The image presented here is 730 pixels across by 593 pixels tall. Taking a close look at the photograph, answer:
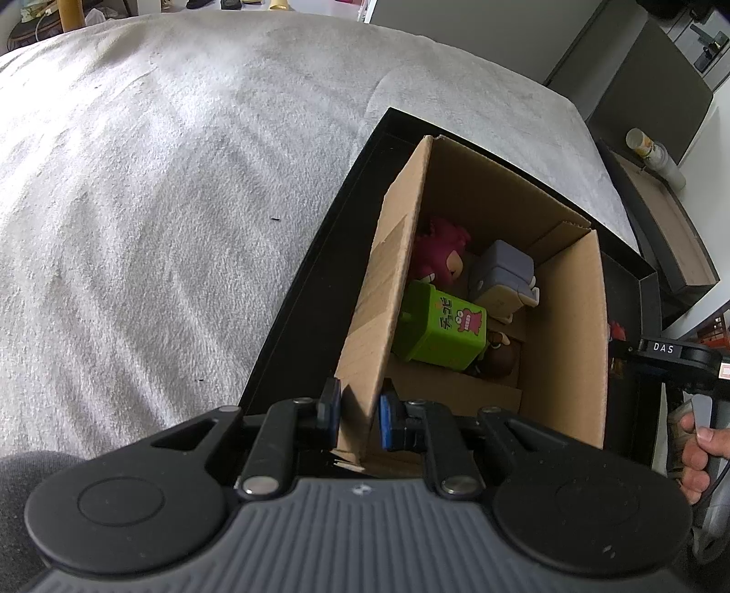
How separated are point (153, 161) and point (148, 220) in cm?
6.7

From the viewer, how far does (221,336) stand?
176mm

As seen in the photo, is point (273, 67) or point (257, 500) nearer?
point (257, 500)

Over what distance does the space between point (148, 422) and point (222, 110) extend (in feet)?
0.89

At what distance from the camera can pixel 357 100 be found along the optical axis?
0.28 metres

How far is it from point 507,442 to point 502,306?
5.66 inches

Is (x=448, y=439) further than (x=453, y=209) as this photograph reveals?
No

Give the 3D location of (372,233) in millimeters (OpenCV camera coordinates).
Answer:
(-11, -61, 229)

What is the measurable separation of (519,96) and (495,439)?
0.54 m

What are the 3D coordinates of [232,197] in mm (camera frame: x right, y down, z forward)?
(-114, -87, 205)

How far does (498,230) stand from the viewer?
21.7 cm

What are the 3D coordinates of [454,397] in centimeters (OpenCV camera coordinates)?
(4.2, 5.1, 19.6)

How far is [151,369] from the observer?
155 mm

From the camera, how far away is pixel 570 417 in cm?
16.4

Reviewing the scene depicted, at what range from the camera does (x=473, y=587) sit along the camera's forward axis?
0.04m

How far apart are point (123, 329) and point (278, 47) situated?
381 mm

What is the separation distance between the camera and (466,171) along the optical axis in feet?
0.60

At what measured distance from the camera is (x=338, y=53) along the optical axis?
0.32 metres

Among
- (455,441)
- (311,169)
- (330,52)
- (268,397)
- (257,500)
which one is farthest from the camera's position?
(330,52)

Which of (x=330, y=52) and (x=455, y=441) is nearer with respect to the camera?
(x=455, y=441)

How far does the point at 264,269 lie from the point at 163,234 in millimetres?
86

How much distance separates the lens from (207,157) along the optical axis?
21.0cm

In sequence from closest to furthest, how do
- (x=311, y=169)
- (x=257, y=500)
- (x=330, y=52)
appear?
1. (x=257, y=500)
2. (x=311, y=169)
3. (x=330, y=52)
